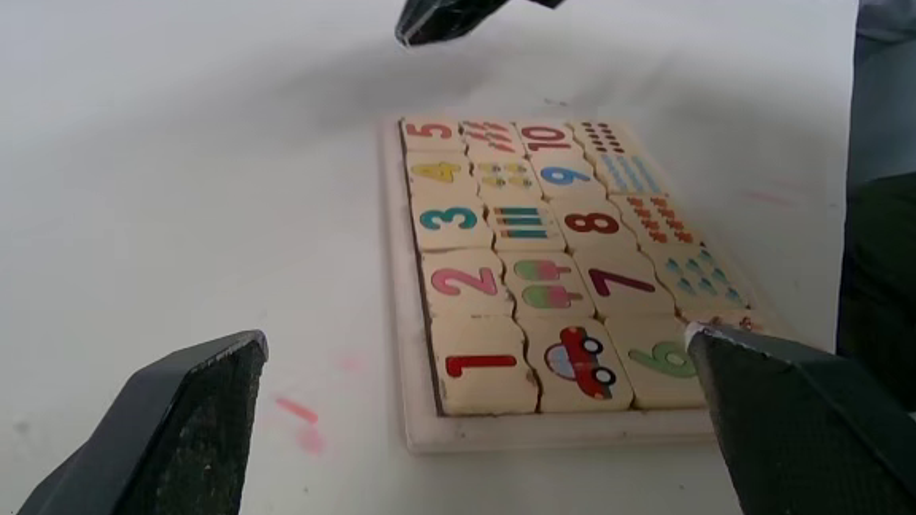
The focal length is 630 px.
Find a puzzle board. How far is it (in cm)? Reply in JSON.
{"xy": [552, 267], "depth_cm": 22.1}
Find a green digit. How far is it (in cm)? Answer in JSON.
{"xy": [668, 360], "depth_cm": 18.9}
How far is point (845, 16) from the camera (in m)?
0.52
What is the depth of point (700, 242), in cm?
24.1
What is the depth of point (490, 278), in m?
0.21
